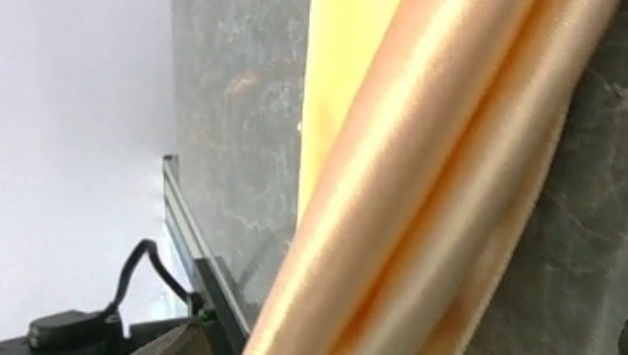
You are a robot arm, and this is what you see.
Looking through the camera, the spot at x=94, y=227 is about 822 mm away.
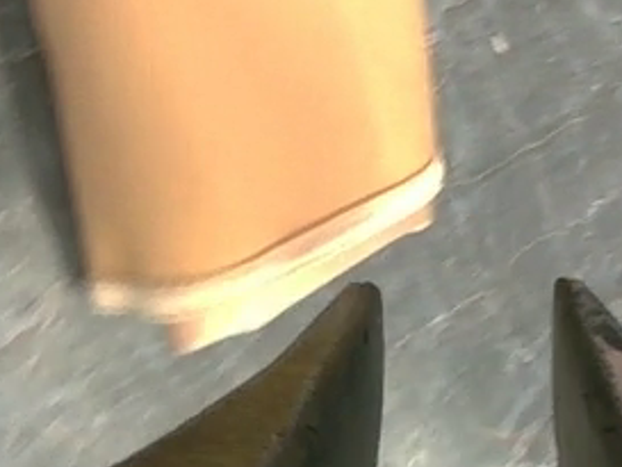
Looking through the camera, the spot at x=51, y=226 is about 205 mm away.
